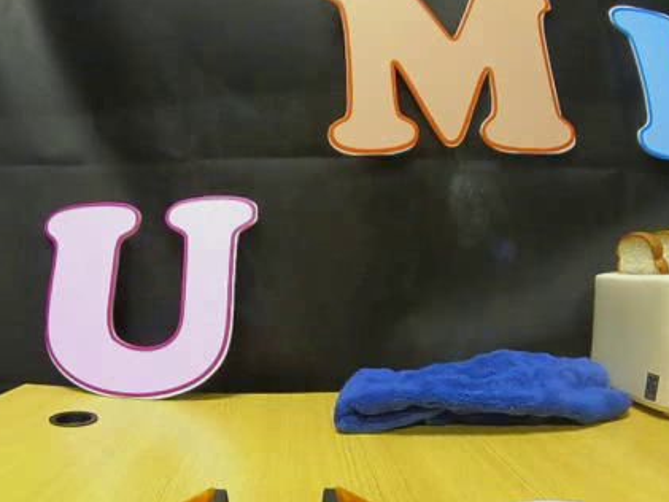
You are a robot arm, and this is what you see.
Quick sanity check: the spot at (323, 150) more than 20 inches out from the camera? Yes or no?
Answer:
yes
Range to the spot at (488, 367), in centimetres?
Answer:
58 centimetres
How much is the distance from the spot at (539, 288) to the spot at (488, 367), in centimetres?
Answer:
23 centimetres
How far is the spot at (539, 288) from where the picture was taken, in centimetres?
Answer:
75 centimetres
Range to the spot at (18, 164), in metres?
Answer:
0.69 metres
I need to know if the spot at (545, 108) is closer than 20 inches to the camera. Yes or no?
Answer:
no
